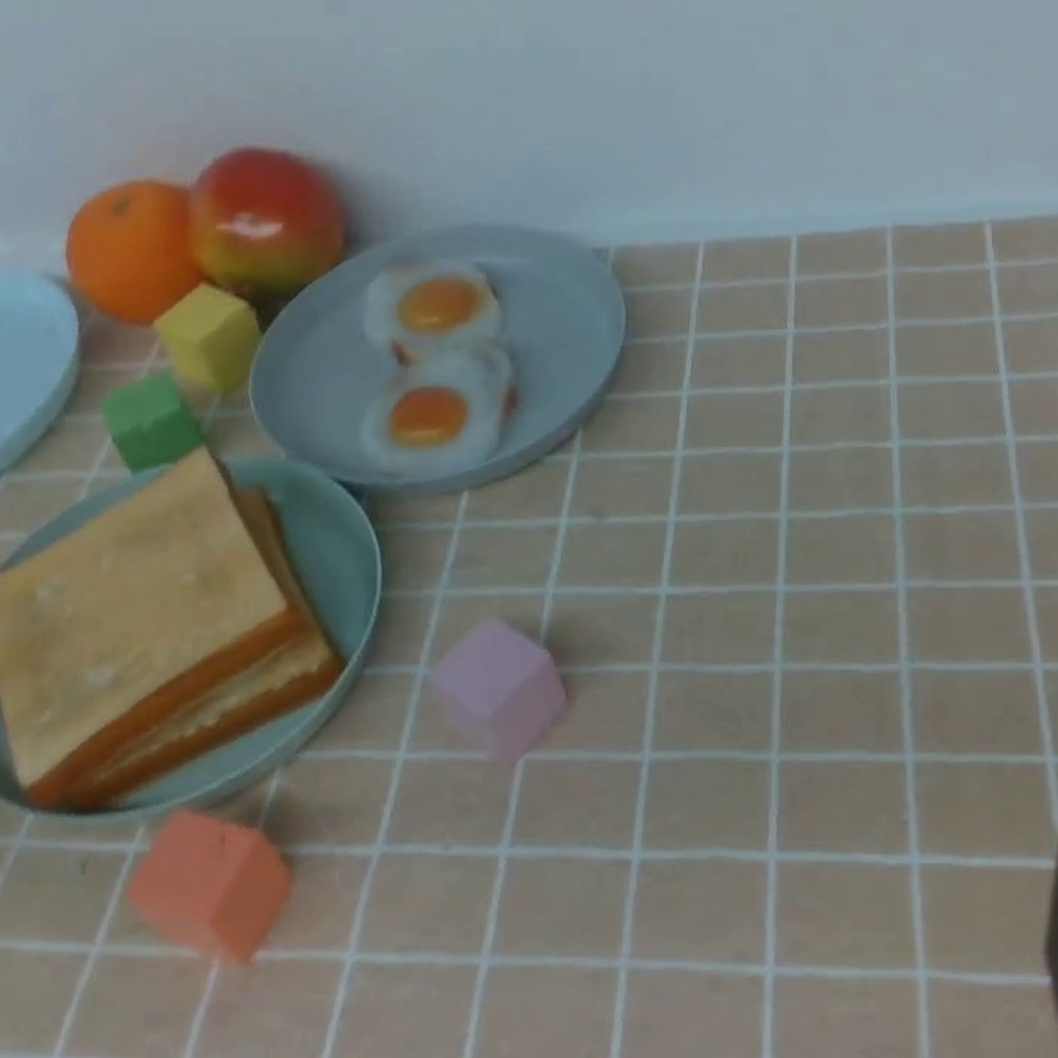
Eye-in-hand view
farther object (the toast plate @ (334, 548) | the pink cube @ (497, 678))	The toast plate.
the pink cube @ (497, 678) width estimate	2 inches.
